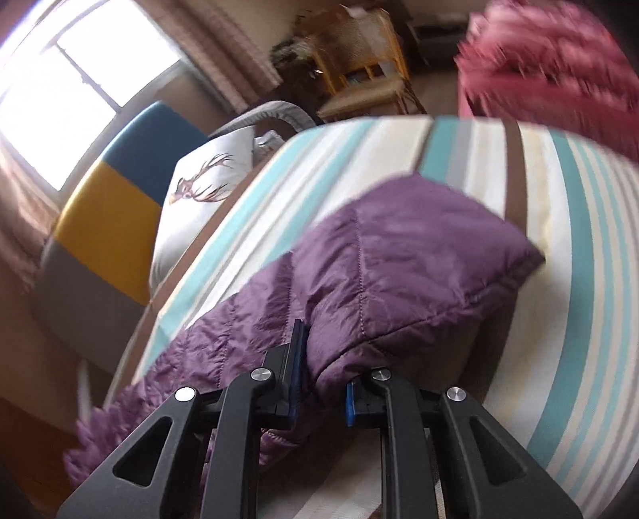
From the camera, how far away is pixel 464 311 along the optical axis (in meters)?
0.079

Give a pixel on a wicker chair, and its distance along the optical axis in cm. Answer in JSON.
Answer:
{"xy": [360, 76], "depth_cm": 102.5}

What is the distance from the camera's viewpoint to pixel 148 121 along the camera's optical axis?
0.770m

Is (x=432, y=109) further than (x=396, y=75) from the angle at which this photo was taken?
Yes

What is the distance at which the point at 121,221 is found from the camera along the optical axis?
742 millimetres

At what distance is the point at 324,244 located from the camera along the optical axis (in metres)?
0.122

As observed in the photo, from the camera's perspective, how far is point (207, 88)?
3.480 feet

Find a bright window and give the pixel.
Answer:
(67, 92)

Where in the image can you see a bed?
(568, 248)

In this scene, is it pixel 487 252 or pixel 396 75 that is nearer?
pixel 487 252

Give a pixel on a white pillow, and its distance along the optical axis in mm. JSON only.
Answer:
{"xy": [199, 200], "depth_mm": 560}

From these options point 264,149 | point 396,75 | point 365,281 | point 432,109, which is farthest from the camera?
point 432,109

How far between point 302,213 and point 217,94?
4.475ft

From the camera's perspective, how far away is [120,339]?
2.423 feet

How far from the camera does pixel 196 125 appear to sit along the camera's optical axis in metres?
1.113

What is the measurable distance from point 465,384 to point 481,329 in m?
0.029

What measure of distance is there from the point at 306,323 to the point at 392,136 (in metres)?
0.221

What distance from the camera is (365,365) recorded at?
7.9cm

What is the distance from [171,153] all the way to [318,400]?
1118mm

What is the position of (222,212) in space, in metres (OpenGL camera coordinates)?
(-0.131, 0.064, -0.316)

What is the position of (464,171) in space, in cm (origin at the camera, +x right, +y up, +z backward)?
(11.3, 7.0, -16.2)
